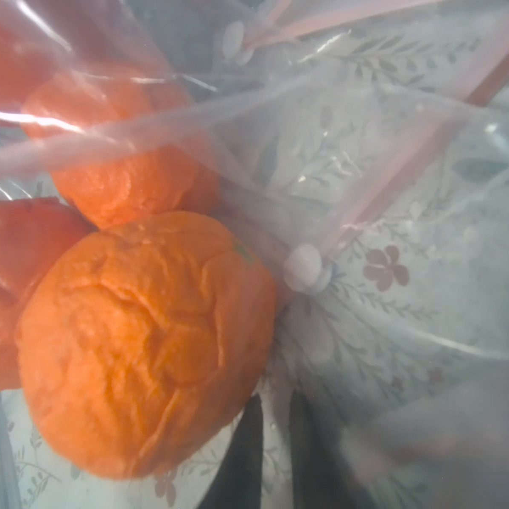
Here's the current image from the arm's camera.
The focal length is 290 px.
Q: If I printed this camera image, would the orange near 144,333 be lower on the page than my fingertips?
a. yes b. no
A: b.
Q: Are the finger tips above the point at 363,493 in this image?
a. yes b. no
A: a.
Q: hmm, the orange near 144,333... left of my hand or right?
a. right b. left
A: b.
